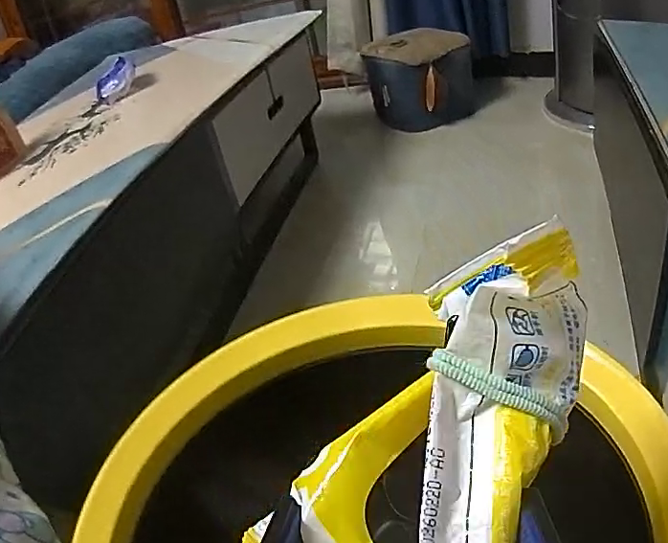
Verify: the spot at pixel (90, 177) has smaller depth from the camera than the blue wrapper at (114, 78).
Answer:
Yes
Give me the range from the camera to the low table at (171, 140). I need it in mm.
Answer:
Its depth is about 881 millimeters.
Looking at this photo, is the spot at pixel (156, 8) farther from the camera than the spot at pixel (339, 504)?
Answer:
Yes
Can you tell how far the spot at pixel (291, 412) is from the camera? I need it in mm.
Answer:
Close to 314 millimeters.
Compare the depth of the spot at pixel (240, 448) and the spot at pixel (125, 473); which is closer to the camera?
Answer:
I'd say the spot at pixel (125, 473).
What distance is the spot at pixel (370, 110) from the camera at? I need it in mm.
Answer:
I'd estimate 1874 millimeters.
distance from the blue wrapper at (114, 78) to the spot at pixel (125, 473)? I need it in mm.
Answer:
About 1104 millimeters, straight-line.
